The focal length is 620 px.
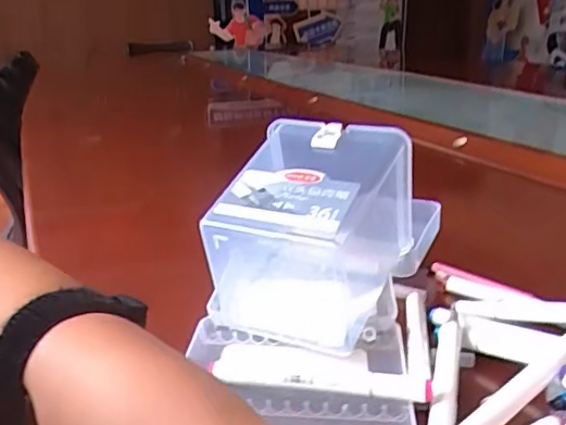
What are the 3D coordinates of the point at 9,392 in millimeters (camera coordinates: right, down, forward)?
(-100, 66, 221)

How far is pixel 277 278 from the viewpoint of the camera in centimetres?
55.8

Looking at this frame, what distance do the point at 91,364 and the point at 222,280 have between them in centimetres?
30.7

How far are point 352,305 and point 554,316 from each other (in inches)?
5.94

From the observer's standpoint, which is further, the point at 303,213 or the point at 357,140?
the point at 357,140

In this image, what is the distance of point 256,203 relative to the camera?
0.43 meters

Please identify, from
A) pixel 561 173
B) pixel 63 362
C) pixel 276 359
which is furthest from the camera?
pixel 561 173

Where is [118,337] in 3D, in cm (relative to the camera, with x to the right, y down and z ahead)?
(-6.1, 4.7, 22.8)

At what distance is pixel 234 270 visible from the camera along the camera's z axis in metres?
0.53

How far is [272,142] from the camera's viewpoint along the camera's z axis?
503 millimetres

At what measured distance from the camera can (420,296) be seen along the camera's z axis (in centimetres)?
52.7

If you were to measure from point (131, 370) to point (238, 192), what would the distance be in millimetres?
235

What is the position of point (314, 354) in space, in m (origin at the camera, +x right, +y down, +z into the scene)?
(0.023, 0.105, 0.455)

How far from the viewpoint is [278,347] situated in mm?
470

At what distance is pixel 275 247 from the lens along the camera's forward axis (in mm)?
545

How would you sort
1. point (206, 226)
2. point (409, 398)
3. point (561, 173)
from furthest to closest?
point (561, 173) > point (206, 226) > point (409, 398)

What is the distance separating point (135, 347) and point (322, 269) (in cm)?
34.7

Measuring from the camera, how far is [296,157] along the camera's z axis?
490mm

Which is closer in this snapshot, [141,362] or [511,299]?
[141,362]

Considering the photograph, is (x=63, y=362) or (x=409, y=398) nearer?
(x=63, y=362)

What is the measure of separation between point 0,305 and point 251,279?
30.8 centimetres

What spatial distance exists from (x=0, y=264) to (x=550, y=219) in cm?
72.2

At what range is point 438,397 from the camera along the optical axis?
1.269 ft
